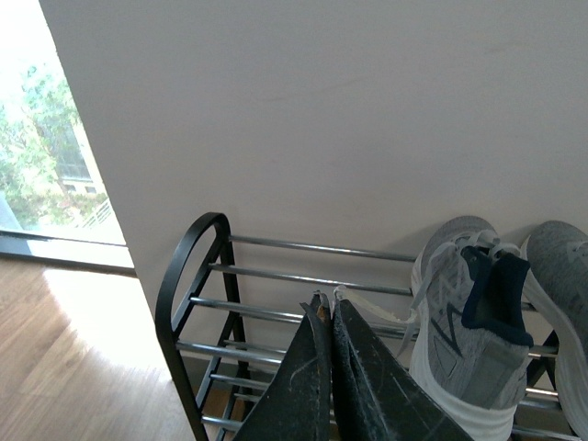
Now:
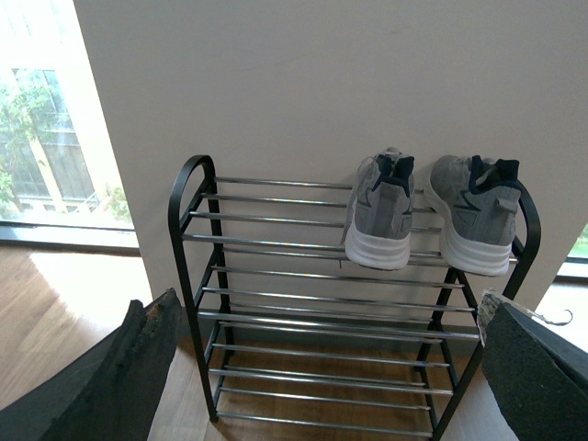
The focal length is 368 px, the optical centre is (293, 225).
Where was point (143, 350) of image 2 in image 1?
on the gripper
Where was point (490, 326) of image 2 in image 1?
on the gripper
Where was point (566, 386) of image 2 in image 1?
on the gripper
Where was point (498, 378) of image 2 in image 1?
on the gripper
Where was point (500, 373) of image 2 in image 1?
on the gripper
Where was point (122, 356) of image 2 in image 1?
on the gripper
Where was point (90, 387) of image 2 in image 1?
on the gripper
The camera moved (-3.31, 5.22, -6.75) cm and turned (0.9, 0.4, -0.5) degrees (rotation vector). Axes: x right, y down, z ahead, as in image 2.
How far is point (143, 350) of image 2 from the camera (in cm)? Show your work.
Match in image 1: it moves with the camera, so can't triangulate
Depth ≈ 8.0 cm
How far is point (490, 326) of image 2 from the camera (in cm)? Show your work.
Match in image 1: it moves with the camera, so can't triangulate
Depth ≈ 9.3 cm
